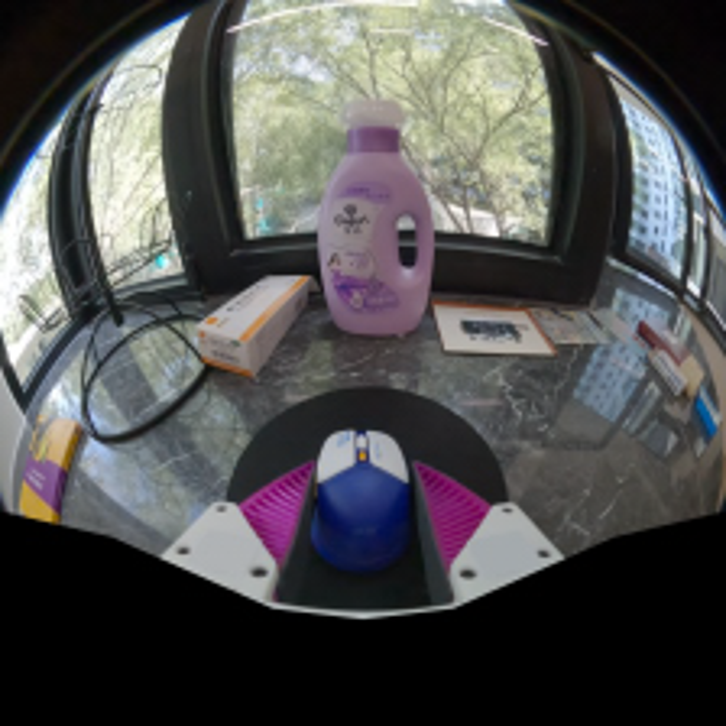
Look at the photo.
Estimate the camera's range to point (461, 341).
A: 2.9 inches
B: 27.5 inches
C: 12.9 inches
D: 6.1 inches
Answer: C
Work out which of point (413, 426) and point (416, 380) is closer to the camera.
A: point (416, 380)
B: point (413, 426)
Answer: B
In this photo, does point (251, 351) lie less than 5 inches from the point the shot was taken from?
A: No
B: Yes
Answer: A
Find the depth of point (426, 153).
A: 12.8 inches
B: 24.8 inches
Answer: A
